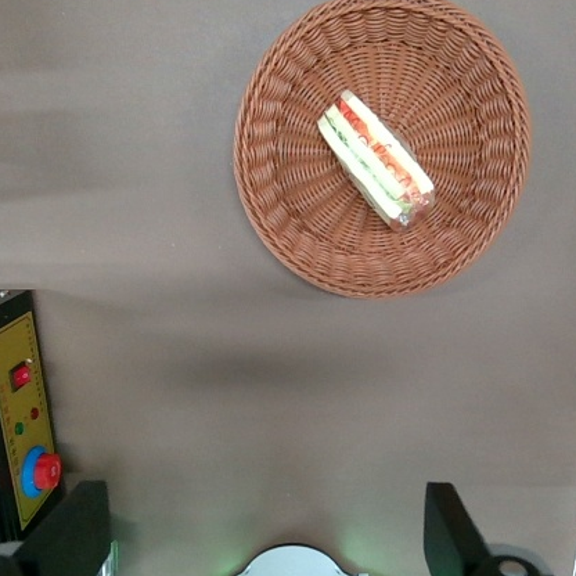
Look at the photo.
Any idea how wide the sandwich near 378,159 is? 5.5 cm
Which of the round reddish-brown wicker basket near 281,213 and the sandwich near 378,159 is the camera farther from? The round reddish-brown wicker basket
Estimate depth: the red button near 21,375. 59.8 cm
